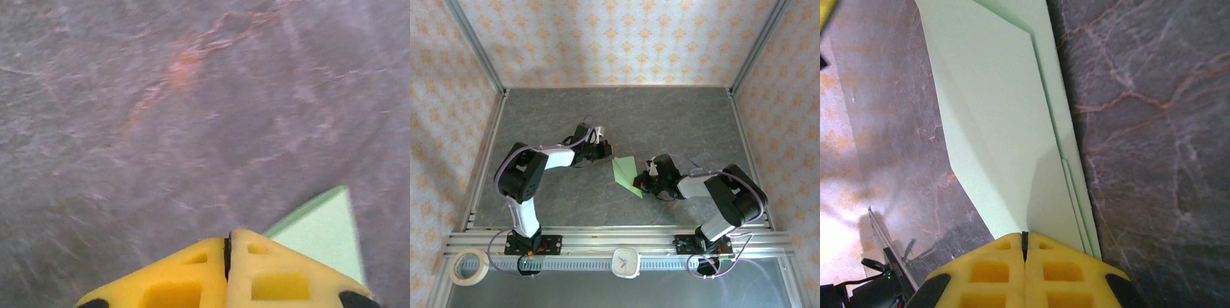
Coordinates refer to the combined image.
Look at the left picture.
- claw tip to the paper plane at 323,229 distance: 0.085 m
